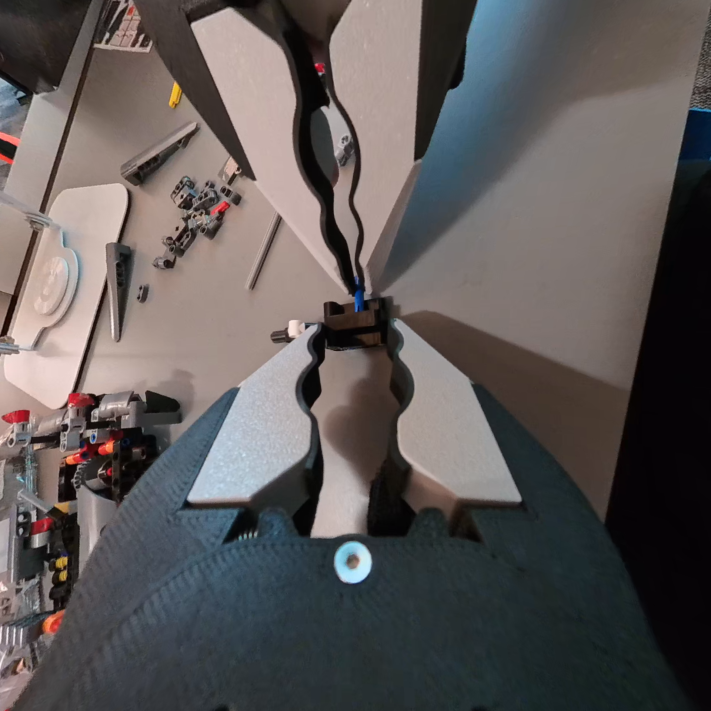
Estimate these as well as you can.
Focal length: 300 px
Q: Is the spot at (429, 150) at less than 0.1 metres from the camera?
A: nope
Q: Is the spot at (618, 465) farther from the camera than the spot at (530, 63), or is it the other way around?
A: the spot at (530, 63)
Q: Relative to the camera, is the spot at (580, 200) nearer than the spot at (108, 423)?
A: yep
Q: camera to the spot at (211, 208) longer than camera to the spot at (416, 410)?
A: yep
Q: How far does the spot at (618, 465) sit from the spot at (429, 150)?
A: 0.168 metres
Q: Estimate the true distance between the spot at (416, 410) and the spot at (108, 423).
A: 0.209 metres
